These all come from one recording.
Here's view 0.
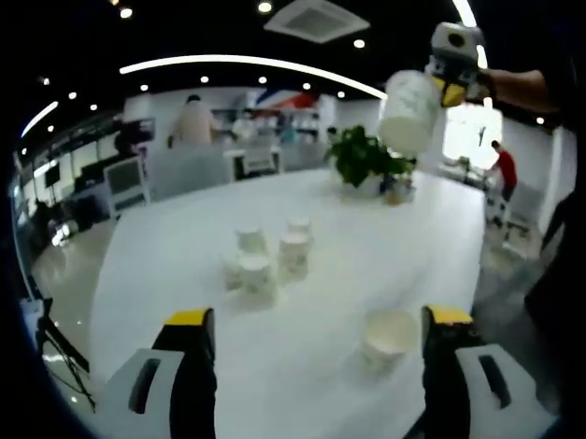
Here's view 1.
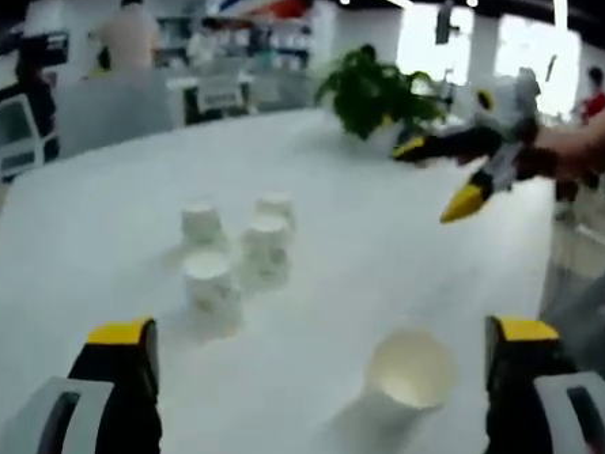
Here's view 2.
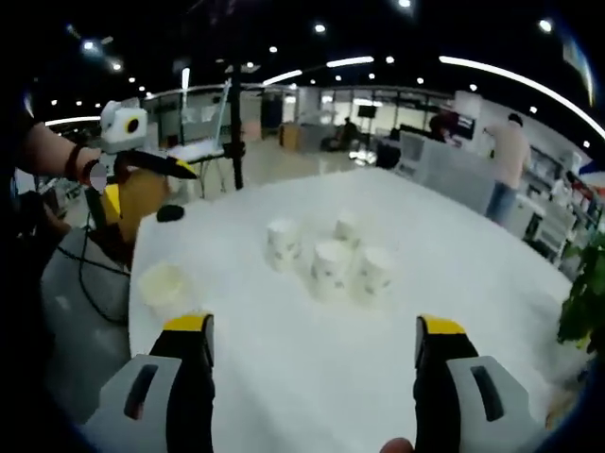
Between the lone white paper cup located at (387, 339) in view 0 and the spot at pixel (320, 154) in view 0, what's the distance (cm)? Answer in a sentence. The estimated distance from the spot at pixel (320, 154) in view 0 to the lone white paper cup located at (387, 339) in view 0 is 331.1 cm.
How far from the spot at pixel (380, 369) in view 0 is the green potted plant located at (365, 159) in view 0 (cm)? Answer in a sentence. The real-world distance between the green potted plant located at (365, 159) in view 0 and the spot at pixel (380, 369) in view 0 is approximately 70.6 cm.
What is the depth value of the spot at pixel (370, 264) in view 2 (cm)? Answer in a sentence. In camera coordinates, the spot at pixel (370, 264) in view 2 has a depth of 27.4 cm.
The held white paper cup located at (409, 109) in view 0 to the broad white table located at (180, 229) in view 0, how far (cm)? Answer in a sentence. In the real scene, the held white paper cup located at (409, 109) in view 0 and the broad white table located at (180, 229) in view 0 are separated by 68.0 cm, point to point.
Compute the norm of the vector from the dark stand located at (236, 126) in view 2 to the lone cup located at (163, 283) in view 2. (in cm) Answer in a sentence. The direct distance between the dark stand located at (236, 126) in view 2 and the lone cup located at (163, 283) in view 2 works out to 68.5 cm.
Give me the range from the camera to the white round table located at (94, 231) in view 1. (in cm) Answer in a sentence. Looking through the camera, the white round table located at (94, 231) in view 1 is about 43.8 cm away.
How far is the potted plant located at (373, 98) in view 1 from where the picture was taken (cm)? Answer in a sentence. The camera is separated from the potted plant located at (373, 98) in view 1 by 67.8 cm.
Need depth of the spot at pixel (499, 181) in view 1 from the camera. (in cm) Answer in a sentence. Seen from the camera, the spot at pixel (499, 181) in view 1 lies at a depth of 23.7 cm.
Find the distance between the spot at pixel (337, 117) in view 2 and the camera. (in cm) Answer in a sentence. The depth of the spot at pixel (337, 117) in view 2 is 494.5 cm.
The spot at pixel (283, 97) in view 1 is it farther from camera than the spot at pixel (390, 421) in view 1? Yes
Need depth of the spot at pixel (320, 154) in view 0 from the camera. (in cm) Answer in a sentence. The estimated depth of the spot at pixel (320, 154) in view 0 from the camera is 322.6 cm.
